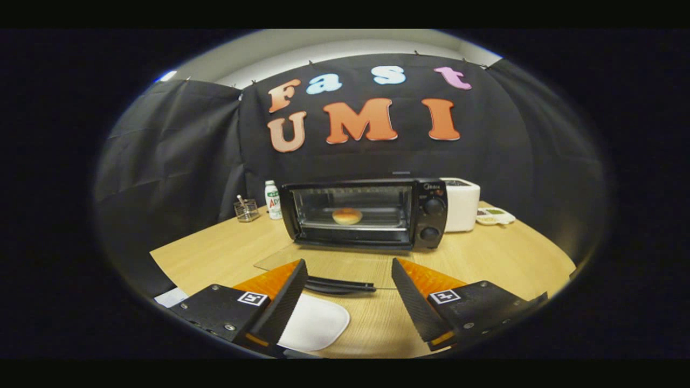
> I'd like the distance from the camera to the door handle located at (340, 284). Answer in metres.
0.224 metres.
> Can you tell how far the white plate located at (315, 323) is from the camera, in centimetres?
16.4 centimetres.
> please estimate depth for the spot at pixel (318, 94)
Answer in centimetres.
81.9 centimetres.
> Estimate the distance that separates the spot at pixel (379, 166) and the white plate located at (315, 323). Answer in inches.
32.0 inches.
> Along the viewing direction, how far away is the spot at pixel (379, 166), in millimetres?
861 millimetres.
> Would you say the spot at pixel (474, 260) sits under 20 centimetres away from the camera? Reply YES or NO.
NO.
